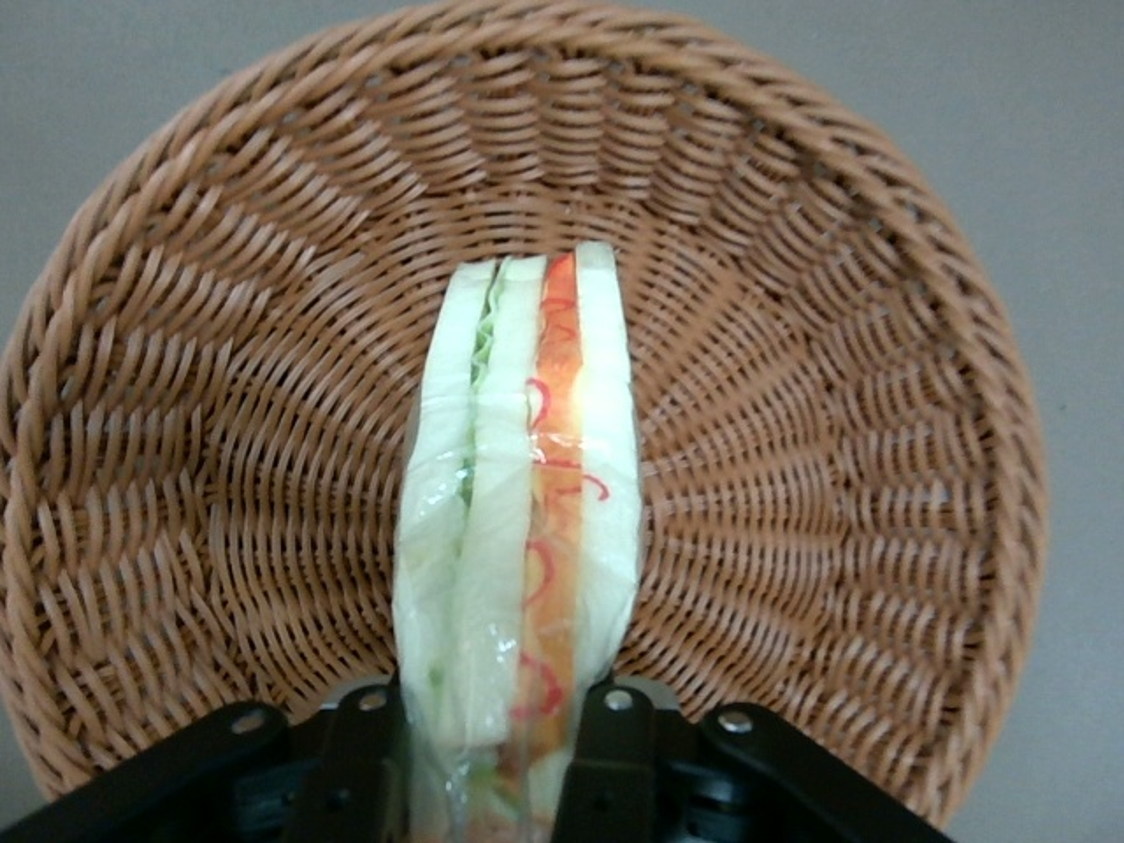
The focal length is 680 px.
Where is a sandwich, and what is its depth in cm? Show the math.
Position in the image: (522, 525)
Edge pixels: (396, 542), (641, 542)
Apparent span = 641 - 396 = 245 px
Actual span: about 5.0 cm
Depth = focal length * actual span / apparent span = 680 * 5.0 / 245 = 13.9 cm
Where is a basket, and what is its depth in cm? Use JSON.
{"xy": [211, 406], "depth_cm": 22.0}
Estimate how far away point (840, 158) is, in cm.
18.4
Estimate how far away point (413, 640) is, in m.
0.13
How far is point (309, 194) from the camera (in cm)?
19.9
